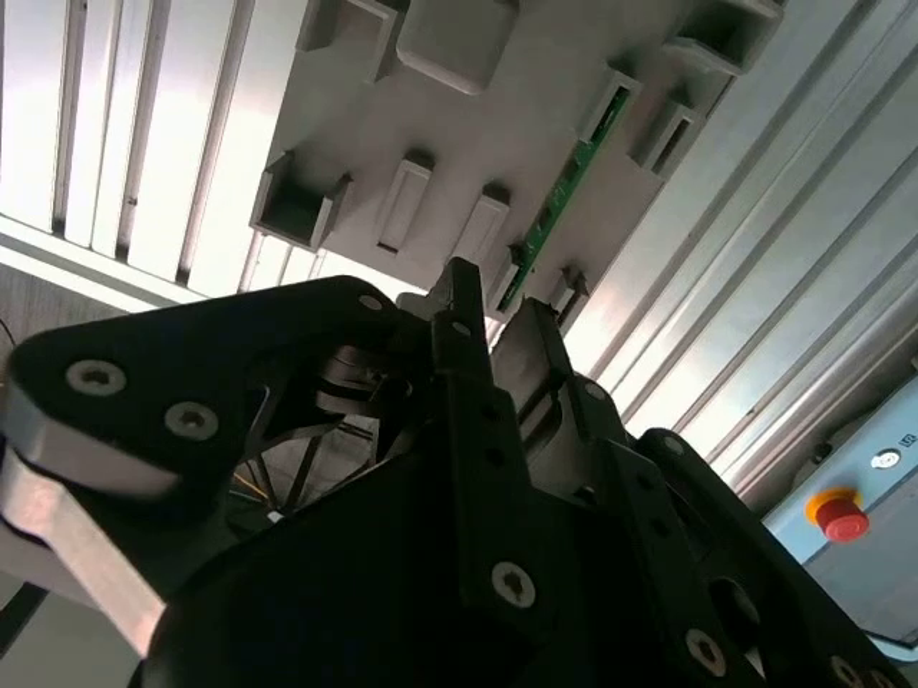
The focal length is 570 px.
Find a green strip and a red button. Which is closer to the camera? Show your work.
Green strip: pixel (584, 151), depth ≈ 29.5 cm
Red button: pixel (842, 522), depth ≈ 37.5 cm
Comparison: 29.5 < 37.5
Closer to the camera: green strip
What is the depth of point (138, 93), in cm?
31.3
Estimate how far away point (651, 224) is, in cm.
33.6
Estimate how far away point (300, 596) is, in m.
0.061
